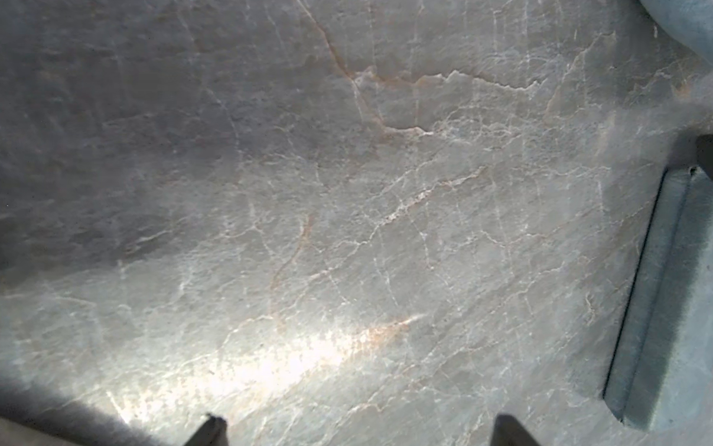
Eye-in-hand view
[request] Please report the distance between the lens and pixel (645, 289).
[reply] About 10.3 in
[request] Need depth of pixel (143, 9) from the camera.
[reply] About 4.4 in
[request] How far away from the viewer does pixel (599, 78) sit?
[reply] About 8.2 in
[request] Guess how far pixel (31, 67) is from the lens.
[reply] About 4.0 in
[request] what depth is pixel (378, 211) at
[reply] About 6.4 in
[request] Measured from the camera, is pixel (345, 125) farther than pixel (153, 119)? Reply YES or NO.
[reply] YES
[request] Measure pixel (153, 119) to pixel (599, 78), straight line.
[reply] About 8.4 in
